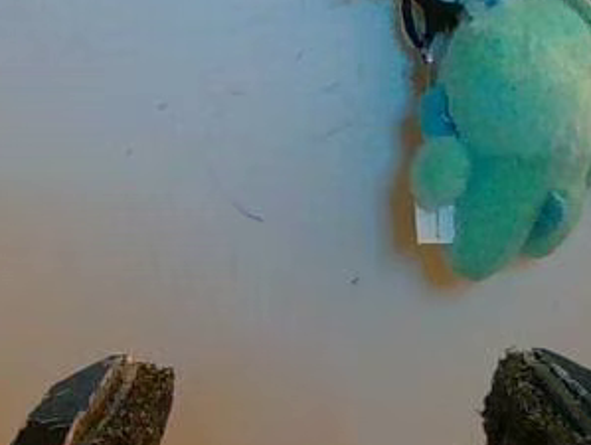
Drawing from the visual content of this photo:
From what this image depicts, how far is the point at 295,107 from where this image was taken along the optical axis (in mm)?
299

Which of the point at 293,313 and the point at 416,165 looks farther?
the point at 293,313

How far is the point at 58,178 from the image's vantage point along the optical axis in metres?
0.297

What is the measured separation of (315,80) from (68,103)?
0.090 metres

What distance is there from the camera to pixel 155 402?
4.32 inches

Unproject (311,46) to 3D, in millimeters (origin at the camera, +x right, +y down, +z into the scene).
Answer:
(5, -62, 293)

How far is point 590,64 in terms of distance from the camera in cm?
27.1

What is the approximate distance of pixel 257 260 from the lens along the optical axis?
1.041ft

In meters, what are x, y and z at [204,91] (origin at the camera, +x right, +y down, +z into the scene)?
(-0.033, -0.047, 0.293)

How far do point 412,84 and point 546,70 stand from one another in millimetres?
52

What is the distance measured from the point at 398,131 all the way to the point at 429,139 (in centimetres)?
3.0

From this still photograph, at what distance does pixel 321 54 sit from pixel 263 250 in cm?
7.7

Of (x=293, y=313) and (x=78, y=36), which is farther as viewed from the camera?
(x=293, y=313)

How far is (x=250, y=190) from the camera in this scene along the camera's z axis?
30.7 centimetres

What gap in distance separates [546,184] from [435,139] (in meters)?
0.040

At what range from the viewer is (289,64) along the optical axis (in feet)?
0.964

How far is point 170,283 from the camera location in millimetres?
316

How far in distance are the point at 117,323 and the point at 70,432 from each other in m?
0.240

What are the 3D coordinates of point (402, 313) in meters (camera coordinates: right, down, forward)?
(0.043, 0.037, 0.332)

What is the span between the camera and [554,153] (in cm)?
27.1

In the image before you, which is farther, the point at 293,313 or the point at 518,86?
the point at 293,313
